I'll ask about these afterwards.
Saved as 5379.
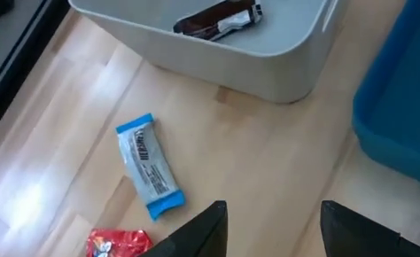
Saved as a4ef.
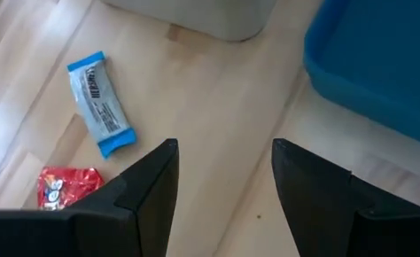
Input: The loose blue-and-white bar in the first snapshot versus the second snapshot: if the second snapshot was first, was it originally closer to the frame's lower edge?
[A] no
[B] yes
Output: A
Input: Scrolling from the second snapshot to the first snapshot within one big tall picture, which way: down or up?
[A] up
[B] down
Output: A
